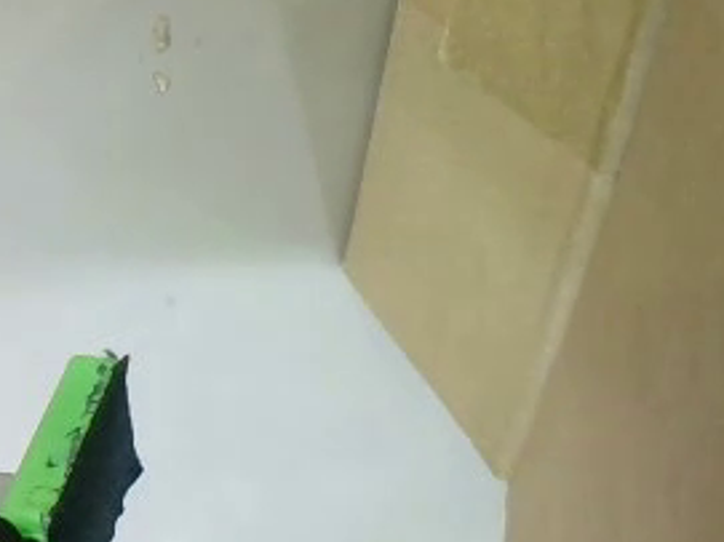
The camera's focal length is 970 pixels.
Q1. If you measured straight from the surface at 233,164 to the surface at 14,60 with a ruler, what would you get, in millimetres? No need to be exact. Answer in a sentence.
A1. A string stretched from the surface at 233,164 to the surface at 14,60 would measure 76 millimetres.

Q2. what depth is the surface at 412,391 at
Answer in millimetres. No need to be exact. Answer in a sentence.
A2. Relative to the camera, the surface at 412,391 sits at a depth of 386 millimetres.

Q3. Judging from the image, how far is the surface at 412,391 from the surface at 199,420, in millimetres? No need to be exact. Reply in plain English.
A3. Straight-line distance, the surface at 412,391 to the surface at 199,420: 90 millimetres.

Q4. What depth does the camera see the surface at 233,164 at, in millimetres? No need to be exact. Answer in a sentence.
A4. The z-distance from the camera to the surface at 233,164 is 287 millimetres.

